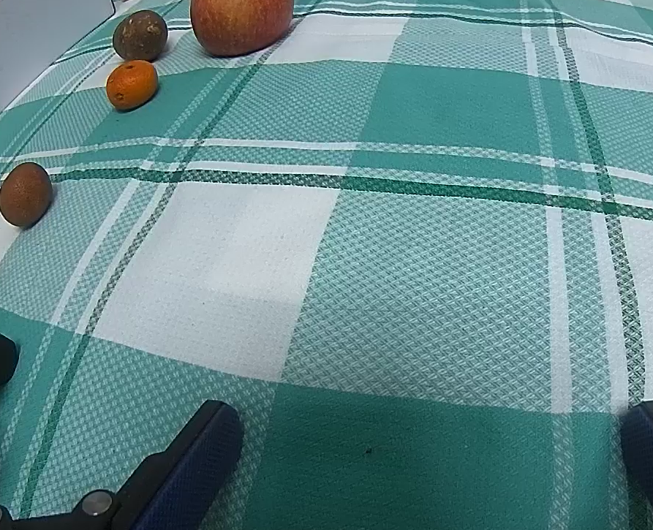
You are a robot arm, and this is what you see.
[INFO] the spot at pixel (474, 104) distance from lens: 0.191 meters
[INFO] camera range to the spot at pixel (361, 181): 0.168 meters
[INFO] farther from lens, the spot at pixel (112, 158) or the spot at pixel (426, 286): the spot at pixel (112, 158)
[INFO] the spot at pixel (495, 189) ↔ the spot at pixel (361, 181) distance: 0.050 meters
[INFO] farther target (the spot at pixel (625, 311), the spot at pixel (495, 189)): the spot at pixel (495, 189)
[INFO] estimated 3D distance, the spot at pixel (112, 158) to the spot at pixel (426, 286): 0.176 meters
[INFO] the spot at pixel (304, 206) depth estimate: 0.165 meters
